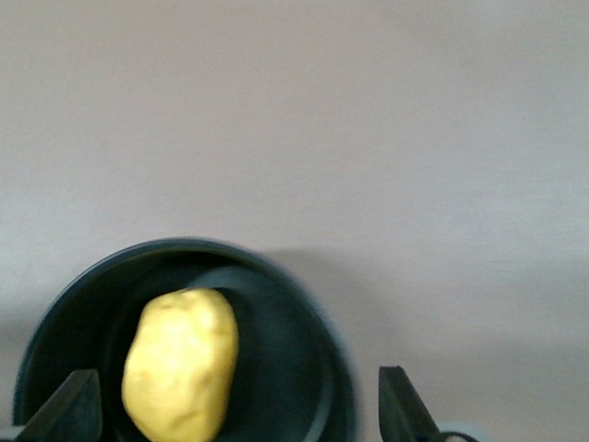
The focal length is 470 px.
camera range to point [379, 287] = 0.309 metres
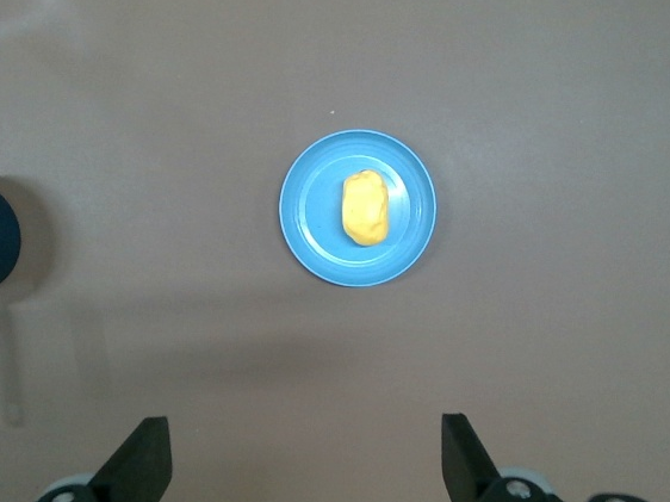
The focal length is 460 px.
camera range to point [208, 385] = 0.633 metres
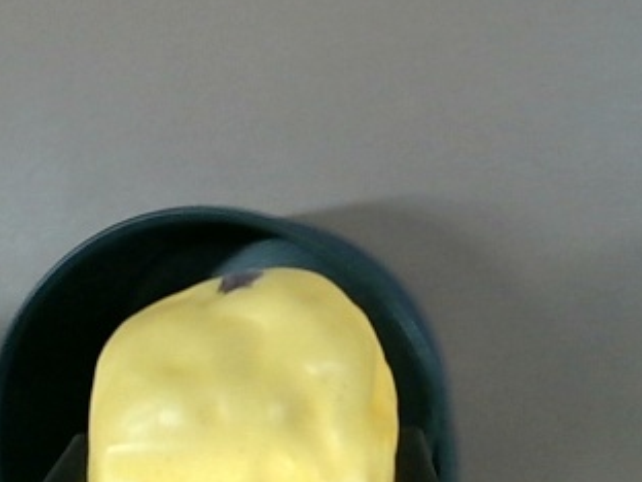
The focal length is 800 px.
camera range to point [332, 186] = 0.350 metres
